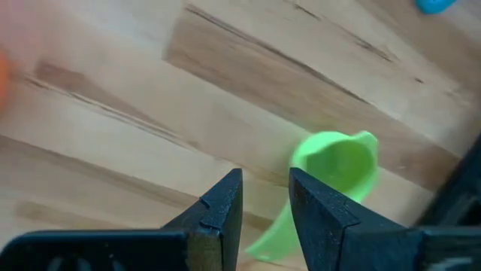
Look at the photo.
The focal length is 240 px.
In this wrist-cam shot, is the green cup right of the fingers? (yes/no) Answer: yes
What's the along-axis gap between the gripper tips and the green cup? Answer: approximately 3.1 inches
